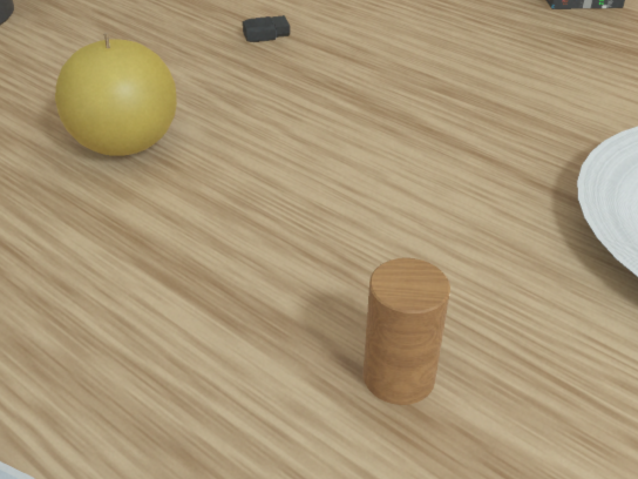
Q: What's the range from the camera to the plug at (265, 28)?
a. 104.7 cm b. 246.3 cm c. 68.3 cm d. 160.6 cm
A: c
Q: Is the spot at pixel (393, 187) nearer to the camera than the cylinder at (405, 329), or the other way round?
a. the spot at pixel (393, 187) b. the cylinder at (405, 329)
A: b
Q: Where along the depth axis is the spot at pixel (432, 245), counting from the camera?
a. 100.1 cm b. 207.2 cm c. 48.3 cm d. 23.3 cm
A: c
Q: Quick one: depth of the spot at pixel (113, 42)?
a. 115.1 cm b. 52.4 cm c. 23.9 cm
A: b
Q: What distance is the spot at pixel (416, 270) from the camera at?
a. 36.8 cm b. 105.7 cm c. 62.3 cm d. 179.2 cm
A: a
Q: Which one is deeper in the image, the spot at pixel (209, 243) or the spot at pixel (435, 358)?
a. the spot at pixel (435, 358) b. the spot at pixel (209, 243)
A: b
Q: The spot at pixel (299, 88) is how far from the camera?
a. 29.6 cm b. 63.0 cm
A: b
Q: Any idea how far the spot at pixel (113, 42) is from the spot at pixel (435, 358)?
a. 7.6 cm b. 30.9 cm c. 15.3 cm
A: b
